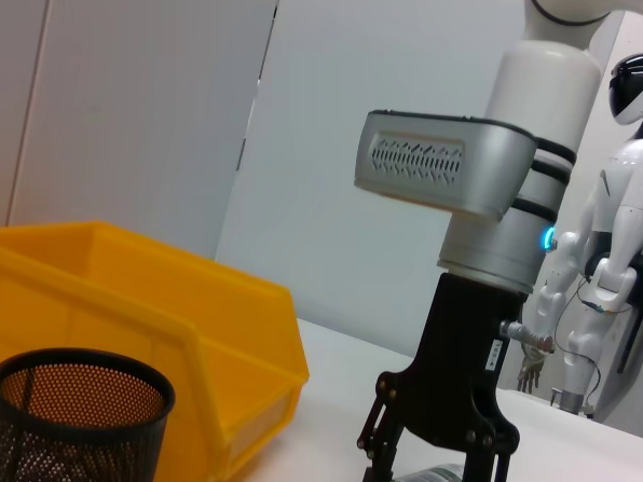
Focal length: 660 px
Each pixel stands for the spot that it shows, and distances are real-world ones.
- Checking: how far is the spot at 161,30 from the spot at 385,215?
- I'd say 13.8 inches.
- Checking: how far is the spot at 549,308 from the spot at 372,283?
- I'd say 64.1 inches.
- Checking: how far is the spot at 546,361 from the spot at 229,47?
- I'd say 76.3 inches.
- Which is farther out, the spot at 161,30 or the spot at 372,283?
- It would be the spot at 372,283.
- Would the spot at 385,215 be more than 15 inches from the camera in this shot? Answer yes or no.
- Yes
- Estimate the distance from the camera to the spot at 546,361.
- That's 92.1 inches.
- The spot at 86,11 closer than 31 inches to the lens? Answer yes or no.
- Yes
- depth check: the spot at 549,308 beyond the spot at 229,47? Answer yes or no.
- Yes
